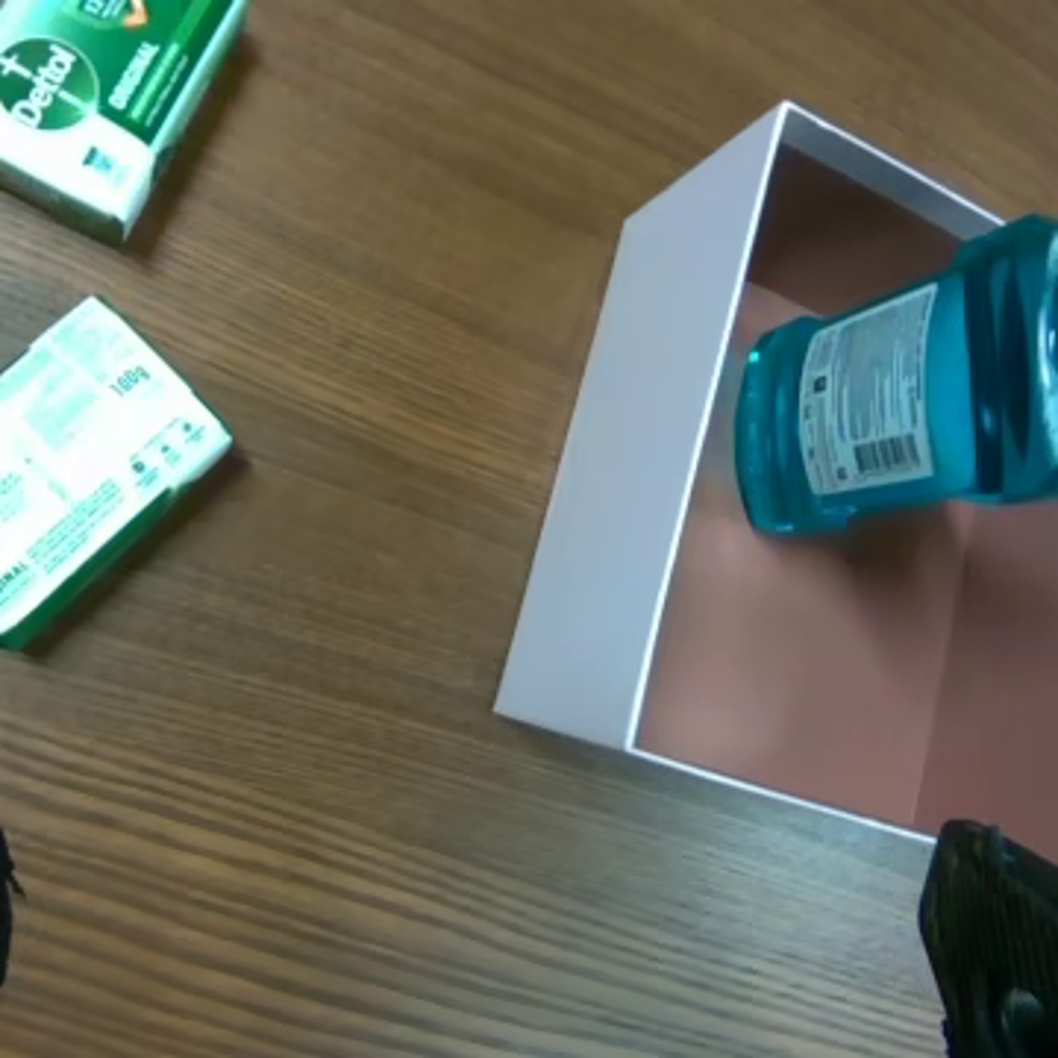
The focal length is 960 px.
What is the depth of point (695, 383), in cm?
26.2
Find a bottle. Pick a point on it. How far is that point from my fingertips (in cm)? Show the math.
Where the fingertips would meet: pixel (461, 868), depth ≈ 9.5 cm
Bottle: pixel (930, 398), depth ≈ 27.0 cm
Forward = object depth - fingertip depth = 27.0 - 9.5 = 17.5 cm
Right of the fingertips ≈ 13.2 cm
Down from the fingertips ≈ -7.2 cm
Distance = √(forward² + right² + down²) = √(17.5² + 13.2² + (-7.2)²) = 23.1 cm
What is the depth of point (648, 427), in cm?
28.1
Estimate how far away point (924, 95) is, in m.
0.415
